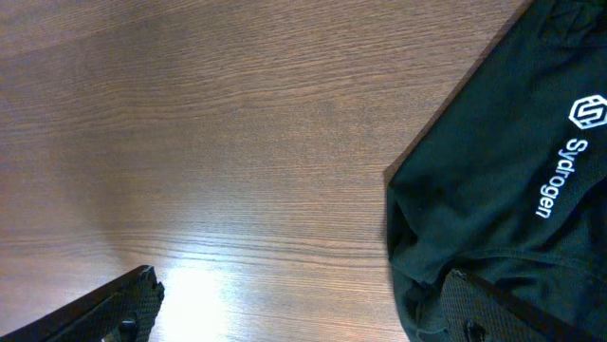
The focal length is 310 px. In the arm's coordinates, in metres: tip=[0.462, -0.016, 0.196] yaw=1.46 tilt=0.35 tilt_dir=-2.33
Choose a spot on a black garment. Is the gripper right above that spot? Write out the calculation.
Black garment: pixel (498, 185)
Spot straight below the gripper: (363, 162)
Gap right in the image ≈ 0.110 m
Gap up in the image ≈ -0.010 m
Image right, in the arm's axes = (cos(yaw), sin(yaw)) = (cos(1.46), sin(1.46)) = (0.111, 0.994)
Image up, in the arm's axes = (-sin(yaw), cos(yaw)) = (-0.994, 0.111)
Move = gap right × image right + gap up × image up = 0.110 × (0.111, 0.994) + (-0.010) × (-0.994, 0.111) = (0.022, 0.108) m
Target = tip + move = (0.462, -0.016) + (0.022, 0.108) = (0.484, 0.092) m
Distance to move = √(0.022² + 0.108²) = 0.110 m
Lined up (within 0.02 m)? 0.110 ≥ 0.02, so no
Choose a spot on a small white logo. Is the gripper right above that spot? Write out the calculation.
Small white logo: pixel (589, 109)
Spot straight below the gripper: (363, 162)
Gap right in the image ≈ 0.158 m
Gap up in the image ≈ 0.051 m
Image right, in the arm's axes = (cos(yaw), sin(yaw)) = (cos(1.46), sin(1.46)) = (0.111, 0.994)
Image up, in the arm's axes = (-sin(yaw), cos(yaw)) = (-0.994, 0.111)
Move = gap right × image right + gap up × image up = 0.158 × (0.111, 0.994) + 0.051 × (-0.994, 0.111) = (-0.033, 0.163) m
Target = tip + move = (0.462, -0.016) + (-0.033, 0.163) = (0.429, 0.147) m
Distance to move = √((-0.033)² + 0.163²) = 0.166 m
Lined up (within 0.02 m)? 0.166 ≥ 0.02, so no
